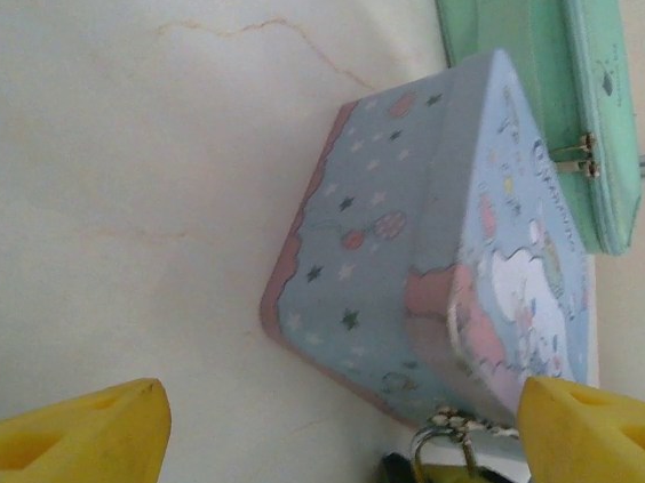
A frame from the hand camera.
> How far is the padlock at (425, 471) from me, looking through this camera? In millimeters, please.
about 204 mm
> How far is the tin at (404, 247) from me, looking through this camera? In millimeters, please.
about 138 mm
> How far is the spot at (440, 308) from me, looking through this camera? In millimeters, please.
about 119 mm
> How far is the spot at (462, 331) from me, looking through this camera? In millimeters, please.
about 122 mm
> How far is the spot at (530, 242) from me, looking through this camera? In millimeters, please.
about 177 mm
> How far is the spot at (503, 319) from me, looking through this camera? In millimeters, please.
about 147 mm
